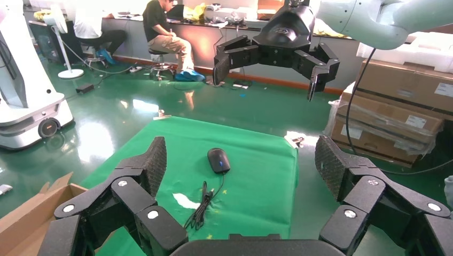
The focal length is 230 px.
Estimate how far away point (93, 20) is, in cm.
334.0
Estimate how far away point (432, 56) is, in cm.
146.1
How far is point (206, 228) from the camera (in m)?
0.52
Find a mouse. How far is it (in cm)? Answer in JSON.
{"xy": [218, 160], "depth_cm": 67.7}
